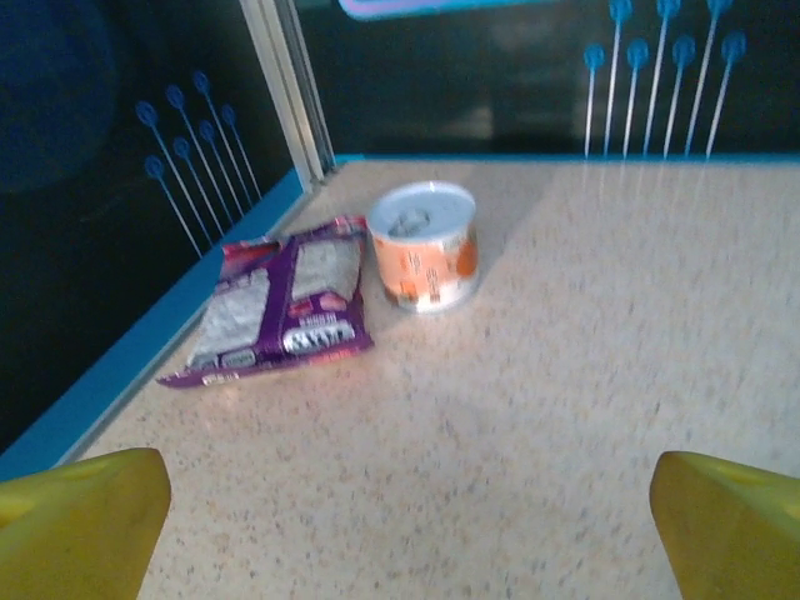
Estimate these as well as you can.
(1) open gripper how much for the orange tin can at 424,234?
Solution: approx. 7 centimetres
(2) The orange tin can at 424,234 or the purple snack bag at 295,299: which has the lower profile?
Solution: the purple snack bag
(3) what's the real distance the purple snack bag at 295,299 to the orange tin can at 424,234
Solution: approx. 10 centimetres
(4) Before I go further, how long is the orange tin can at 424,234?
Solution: approx. 10 centimetres
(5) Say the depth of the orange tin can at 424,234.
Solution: approx. 32 centimetres
